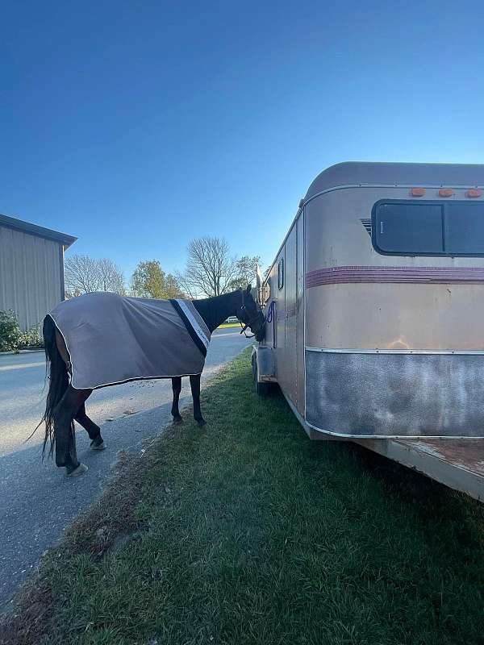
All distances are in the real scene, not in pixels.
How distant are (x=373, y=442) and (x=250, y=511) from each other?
1.12 m

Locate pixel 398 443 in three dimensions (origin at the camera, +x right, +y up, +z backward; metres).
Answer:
(1.09, -0.84, -2.01)

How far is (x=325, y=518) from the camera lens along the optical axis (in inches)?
86.9

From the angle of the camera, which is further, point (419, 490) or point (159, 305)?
point (159, 305)

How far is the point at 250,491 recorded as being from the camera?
2578 mm

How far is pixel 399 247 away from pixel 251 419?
311cm

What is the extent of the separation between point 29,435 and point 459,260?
5.54 metres

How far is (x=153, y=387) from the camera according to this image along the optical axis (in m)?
7.10

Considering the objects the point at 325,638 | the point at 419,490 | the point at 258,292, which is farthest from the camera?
the point at 258,292

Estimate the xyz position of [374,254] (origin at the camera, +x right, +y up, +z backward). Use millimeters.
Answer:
(965, 496, -2107)

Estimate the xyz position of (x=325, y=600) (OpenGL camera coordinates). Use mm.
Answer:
(463, -1541, -1606)

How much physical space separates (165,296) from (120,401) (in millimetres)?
30614

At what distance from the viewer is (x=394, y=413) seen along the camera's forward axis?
211 centimetres

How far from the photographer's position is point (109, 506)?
97.2 inches

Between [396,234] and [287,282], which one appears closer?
[396,234]

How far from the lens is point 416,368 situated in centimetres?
209

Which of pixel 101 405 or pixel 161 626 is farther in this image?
pixel 101 405

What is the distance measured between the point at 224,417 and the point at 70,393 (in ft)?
7.28

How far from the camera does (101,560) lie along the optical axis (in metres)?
1.92

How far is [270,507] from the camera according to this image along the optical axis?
238 centimetres

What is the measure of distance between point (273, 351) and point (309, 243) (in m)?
2.52

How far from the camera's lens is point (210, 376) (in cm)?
798

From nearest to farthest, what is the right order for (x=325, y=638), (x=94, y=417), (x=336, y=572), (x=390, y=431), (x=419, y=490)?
(x=325, y=638), (x=336, y=572), (x=390, y=431), (x=419, y=490), (x=94, y=417)
